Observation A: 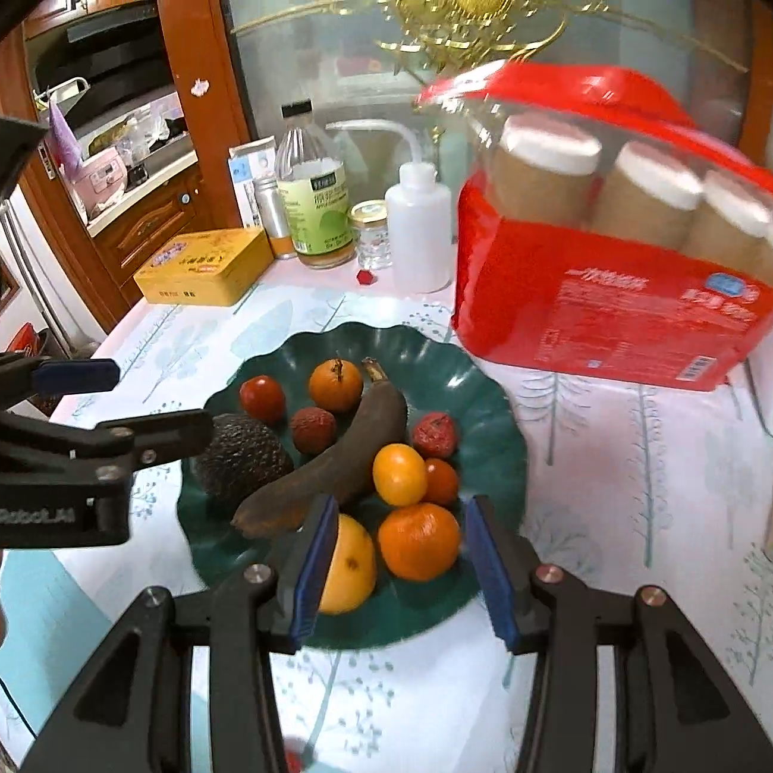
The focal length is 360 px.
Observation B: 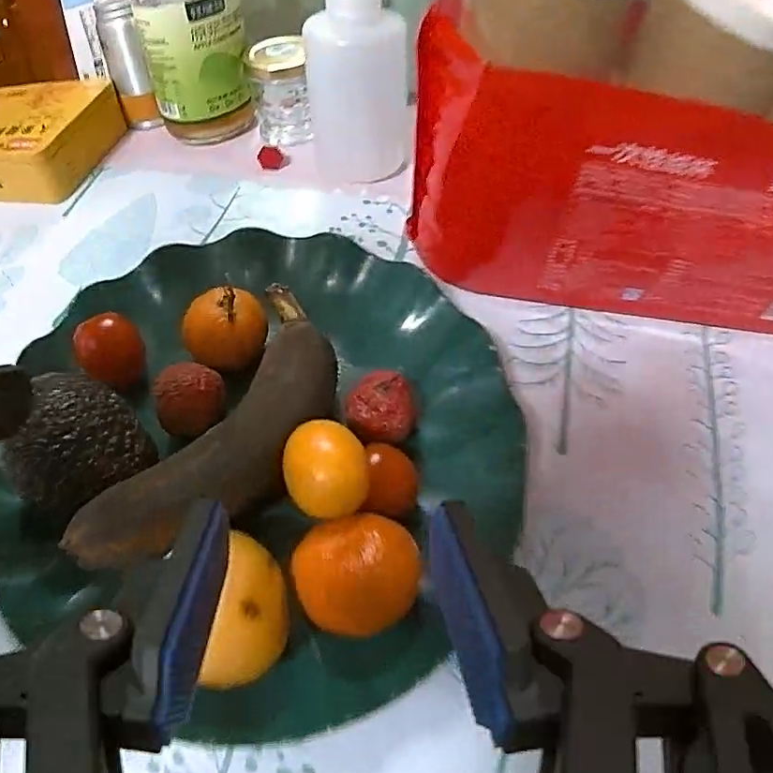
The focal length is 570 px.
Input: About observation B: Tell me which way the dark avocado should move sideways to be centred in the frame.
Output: Right.
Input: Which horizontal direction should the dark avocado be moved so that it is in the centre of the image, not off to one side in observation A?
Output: Right.
